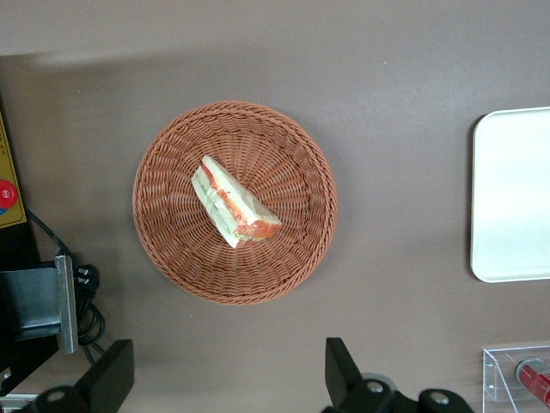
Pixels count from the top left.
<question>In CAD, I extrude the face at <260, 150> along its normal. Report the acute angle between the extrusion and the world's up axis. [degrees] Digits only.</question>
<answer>6</answer>
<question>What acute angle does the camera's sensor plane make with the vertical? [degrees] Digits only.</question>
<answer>81</answer>
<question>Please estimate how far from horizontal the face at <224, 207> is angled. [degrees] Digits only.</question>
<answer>38</answer>
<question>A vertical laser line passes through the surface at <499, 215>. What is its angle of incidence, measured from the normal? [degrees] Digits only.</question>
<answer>0</answer>
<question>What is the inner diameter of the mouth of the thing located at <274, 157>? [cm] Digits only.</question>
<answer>27</answer>
